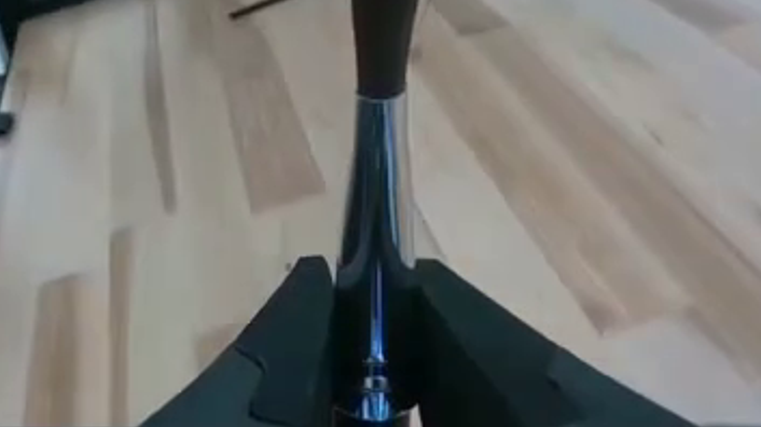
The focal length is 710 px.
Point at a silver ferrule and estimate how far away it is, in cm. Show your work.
Position in the image: (376, 242)
Opposite edges: (363, 416), (387, 100)
Span in pixels = √((387 − 363)² + (416 − 100)²) = 317 px
Actual span ≈ 4.1 cm
Distance = focal length × actual span / span in pixels = 710 × 4.1 / 317 = 9.2 cm
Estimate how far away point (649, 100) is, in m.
0.416
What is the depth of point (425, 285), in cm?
9.4
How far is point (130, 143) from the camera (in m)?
0.507
